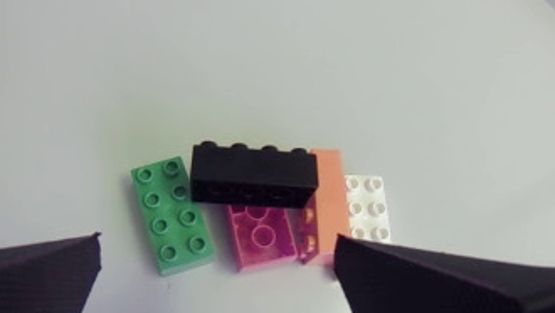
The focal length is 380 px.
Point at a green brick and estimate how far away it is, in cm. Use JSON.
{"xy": [179, 239], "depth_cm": 20.2}
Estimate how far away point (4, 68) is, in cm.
27.6
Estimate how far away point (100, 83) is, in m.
0.273
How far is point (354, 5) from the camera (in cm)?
33.8
